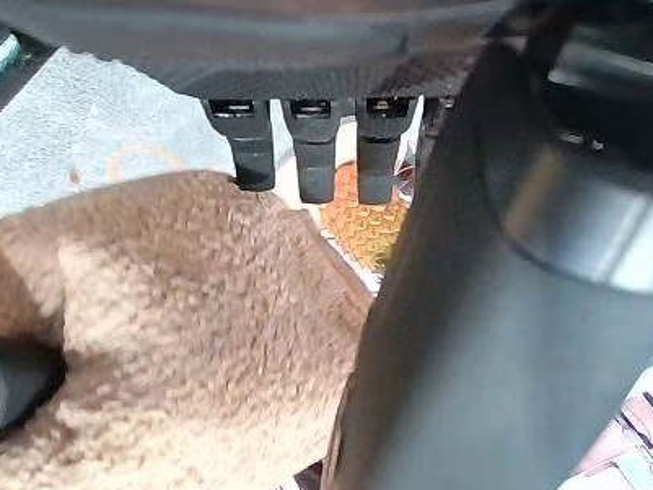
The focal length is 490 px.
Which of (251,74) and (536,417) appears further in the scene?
(251,74)

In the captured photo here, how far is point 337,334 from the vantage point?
13.5 cm

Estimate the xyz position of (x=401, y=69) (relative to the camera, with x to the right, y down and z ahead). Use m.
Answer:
(0.011, -0.026, 0.072)

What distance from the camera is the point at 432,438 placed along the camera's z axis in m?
0.071

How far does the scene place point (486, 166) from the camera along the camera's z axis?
0.053 meters

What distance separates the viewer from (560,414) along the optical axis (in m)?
0.063

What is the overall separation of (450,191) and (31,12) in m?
0.052

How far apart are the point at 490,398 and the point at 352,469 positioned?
0.109 ft

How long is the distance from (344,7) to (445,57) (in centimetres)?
1.8

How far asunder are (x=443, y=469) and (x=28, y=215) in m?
0.131

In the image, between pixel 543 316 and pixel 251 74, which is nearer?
pixel 543 316

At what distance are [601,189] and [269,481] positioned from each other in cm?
11.3

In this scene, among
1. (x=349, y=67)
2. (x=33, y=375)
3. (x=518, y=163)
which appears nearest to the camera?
(x=518, y=163)

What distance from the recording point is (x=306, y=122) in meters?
0.137

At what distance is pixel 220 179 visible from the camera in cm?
15.7

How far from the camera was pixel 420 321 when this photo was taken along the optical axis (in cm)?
6.3

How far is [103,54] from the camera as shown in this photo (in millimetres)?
65

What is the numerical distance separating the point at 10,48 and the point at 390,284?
341mm

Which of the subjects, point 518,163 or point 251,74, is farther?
point 251,74

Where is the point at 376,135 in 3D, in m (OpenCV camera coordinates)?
(0.015, -0.032, 0.145)

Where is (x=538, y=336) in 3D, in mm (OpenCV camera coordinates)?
(24, 10, 56)

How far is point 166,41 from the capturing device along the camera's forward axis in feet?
0.198

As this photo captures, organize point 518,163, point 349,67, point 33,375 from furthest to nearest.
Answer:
1. point 33,375
2. point 349,67
3. point 518,163
